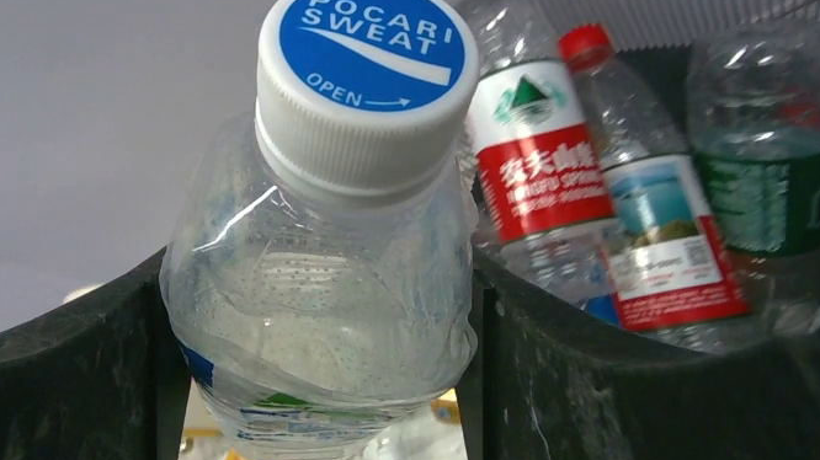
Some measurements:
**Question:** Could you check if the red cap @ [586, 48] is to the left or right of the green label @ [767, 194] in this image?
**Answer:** Left.

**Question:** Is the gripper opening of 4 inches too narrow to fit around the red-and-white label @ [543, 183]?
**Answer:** No.

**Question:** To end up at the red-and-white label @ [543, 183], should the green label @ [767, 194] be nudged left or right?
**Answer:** Left.

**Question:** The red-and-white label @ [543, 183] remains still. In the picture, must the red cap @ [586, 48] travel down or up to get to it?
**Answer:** Down.

